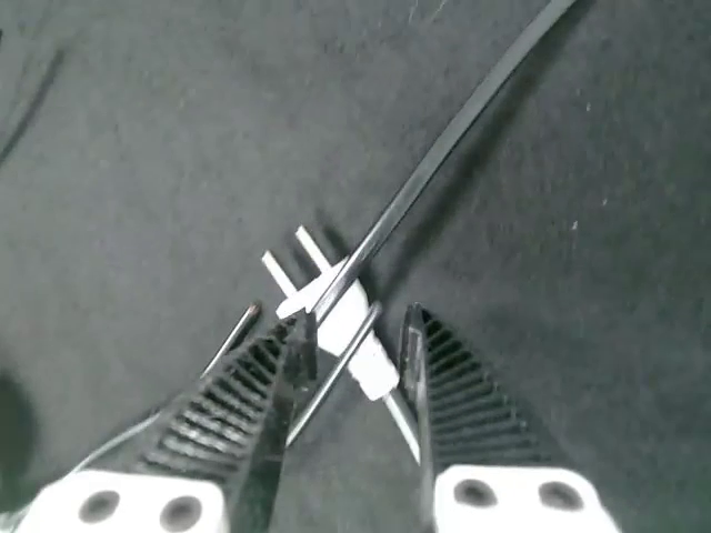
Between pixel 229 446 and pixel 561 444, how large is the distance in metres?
0.093

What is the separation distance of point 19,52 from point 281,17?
10.3cm

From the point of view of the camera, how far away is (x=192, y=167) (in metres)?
0.163

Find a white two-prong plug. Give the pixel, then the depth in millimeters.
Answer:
(339,317), 147 millimeters

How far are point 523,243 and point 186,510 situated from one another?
101 millimetres

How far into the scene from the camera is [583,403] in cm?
13.4

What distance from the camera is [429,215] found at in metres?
0.142

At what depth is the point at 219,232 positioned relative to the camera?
0.162 metres

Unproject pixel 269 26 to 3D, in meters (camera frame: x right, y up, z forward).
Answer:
(-0.024, 0.069, 0.151)

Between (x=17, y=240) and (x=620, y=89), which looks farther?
(x=17, y=240)

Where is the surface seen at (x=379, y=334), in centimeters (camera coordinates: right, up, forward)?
(0.9, -2.2, 14.9)

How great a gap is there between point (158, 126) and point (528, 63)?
11.4 cm

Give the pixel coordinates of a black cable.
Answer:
(444, 146)

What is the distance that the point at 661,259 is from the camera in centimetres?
12.6

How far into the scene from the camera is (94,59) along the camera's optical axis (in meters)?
0.171

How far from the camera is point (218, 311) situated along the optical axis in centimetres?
16.5

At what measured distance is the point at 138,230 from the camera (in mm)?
171

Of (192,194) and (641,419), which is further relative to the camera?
(192,194)

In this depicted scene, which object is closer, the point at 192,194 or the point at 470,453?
the point at 470,453
